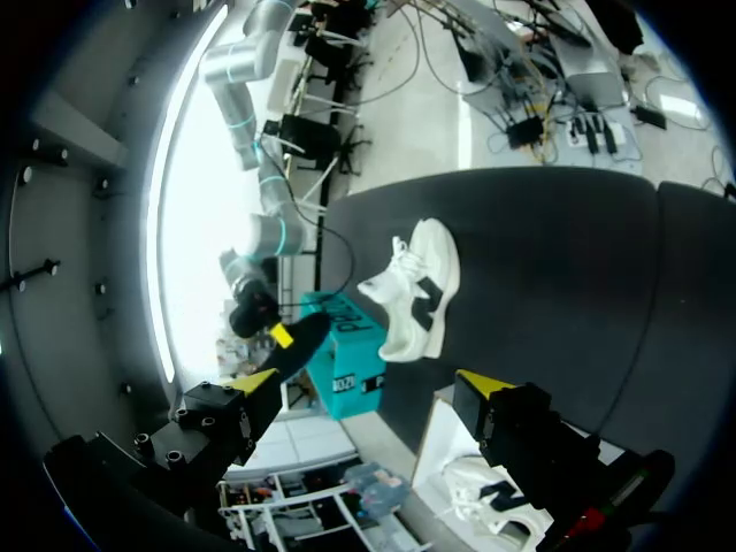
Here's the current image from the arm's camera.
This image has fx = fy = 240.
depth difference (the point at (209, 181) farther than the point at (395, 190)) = 1.860 m
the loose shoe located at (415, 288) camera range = 0.438 m
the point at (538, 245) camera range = 0.293 m
